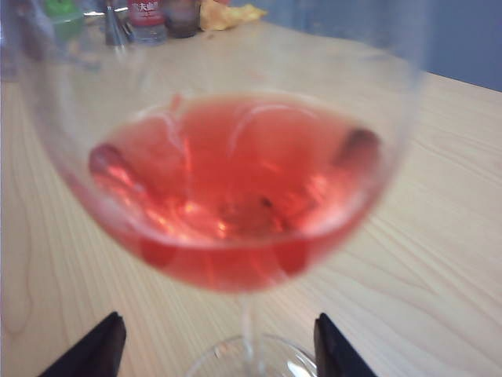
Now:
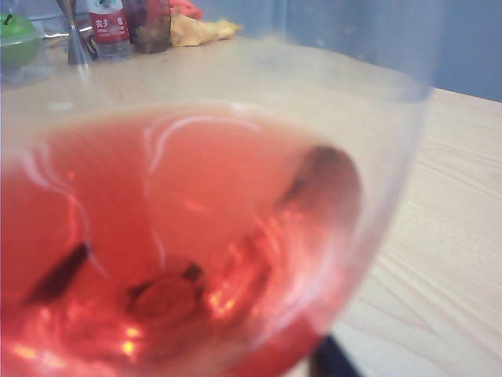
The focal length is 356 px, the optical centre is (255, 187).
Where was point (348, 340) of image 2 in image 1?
[360, 296]
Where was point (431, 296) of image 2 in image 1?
[433, 264]
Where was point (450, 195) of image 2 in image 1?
[456, 180]
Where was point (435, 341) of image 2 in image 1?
[435, 299]
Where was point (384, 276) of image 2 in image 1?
[393, 246]
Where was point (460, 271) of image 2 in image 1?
[459, 245]
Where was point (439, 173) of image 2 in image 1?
[447, 159]
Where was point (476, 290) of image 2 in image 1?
[473, 260]
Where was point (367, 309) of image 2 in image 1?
[377, 273]
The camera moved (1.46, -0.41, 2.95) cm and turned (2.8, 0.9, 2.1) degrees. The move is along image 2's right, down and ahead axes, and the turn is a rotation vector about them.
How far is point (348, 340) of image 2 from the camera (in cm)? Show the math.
Match in image 1: (360, 296)
Lens distortion: small
Corrected for the turn = (360, 296) rotated by (-2.8, -0.9, -2.1) degrees = (360, 311)
Shift in y = 311 - 340 = -29 px
Pixels from centre = 311 - 187 = 124 px
Depth = (focal length * move down - pixels from centre * move ahead) / shift = (356 * (-0.41) - 124 * 2.95) / (-29) = (-145.96 - 365.8) / (-29) = -511.76 / (-29) = 17.6 cm
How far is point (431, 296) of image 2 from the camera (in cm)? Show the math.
Match in image 1: (433, 264)
Lens distortion: small
Corrected for the turn = (433, 264) rotated by (-2.8, -0.9, -2.1) degrees = (431, 275)
Shift in y = 275 - 296 = -21 px
Pixels from centre = 275 - 187 = 88 px
Depth = (focal length * move down - pixels from centre * move ahead) / shift = (356 * (-0.41) - 88 * 2.95) / (-21) = (-145.96 - 259.6) / (-21) = -405.56 / (-21) = 19.3 cm
